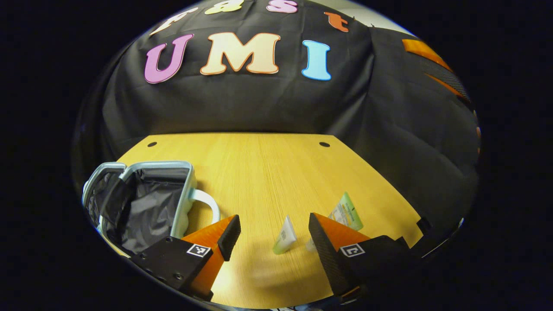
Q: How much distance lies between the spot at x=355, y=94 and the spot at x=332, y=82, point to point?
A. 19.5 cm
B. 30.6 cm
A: A
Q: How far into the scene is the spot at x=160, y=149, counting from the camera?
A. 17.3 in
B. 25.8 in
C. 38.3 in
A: A
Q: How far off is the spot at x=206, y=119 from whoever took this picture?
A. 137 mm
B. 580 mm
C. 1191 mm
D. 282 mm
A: B
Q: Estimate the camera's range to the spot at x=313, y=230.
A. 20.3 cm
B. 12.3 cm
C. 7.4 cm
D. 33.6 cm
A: B
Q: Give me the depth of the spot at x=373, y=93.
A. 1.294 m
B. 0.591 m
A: B
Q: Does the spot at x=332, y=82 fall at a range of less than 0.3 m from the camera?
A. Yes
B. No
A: B
